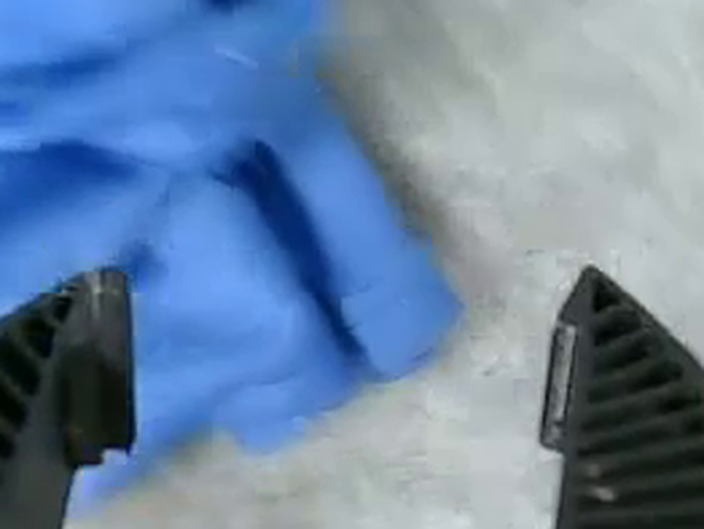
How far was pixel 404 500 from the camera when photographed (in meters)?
0.264

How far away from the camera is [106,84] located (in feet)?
0.699

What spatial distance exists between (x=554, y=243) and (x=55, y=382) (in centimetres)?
16.1

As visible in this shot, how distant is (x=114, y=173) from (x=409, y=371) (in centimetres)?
7.6

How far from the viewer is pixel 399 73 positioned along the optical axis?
0.244 m

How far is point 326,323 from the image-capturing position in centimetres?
24.5

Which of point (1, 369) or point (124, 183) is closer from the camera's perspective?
point (1, 369)

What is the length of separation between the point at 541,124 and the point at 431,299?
0.041 meters

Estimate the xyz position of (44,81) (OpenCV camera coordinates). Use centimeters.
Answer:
(-5.5, -3.2, 21.2)

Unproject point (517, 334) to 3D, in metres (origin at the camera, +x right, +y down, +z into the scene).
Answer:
(0.033, 0.014, 0.261)

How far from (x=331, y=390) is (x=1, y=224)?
7.5 centimetres

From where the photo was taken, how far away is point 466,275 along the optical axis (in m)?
0.256

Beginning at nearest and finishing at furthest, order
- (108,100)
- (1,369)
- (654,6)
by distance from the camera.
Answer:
1. (1,369)
2. (108,100)
3. (654,6)

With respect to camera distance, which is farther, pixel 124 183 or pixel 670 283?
pixel 670 283

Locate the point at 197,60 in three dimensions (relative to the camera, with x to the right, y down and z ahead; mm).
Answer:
(-27, -36, 216)

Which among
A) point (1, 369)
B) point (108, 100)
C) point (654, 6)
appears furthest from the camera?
point (654, 6)

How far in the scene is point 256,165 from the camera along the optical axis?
0.235 metres

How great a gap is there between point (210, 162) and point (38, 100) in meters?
0.034

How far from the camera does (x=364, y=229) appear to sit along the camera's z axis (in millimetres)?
241

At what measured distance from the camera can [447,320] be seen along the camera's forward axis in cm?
25.4

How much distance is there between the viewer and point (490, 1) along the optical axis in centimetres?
24.3

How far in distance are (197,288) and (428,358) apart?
0.180 feet
